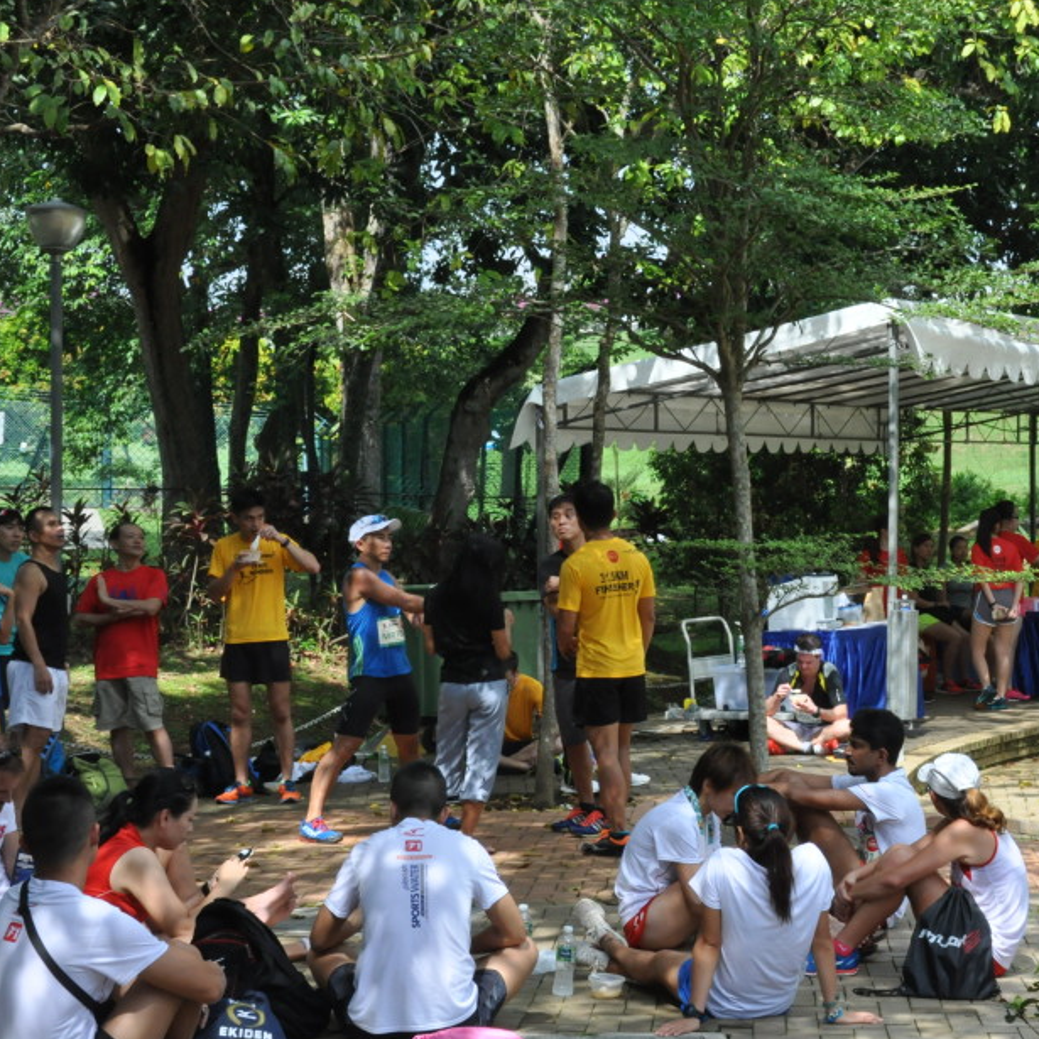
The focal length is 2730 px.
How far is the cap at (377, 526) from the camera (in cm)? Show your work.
Opposite edges: (347, 538), (400, 520)
Real size ≈ 26.7 cm
Size in pixels = √((400 - 347)² + (538 - 520)²) = 56 px
Distance = focal length × real size / size in pixels = 2730 × 26.7 / 56 = 1301.6 cm
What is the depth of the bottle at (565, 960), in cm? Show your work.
Opposite edges: (568, 923), (562, 998)
Real size ≈ 24.2 cm
Size in pixels = √((568 - 562)² + (998 - 923)²) = 75 px
Distance = focal length × real size / size in pixels = 2730 × 24.2 / 75 = 880.9 cm
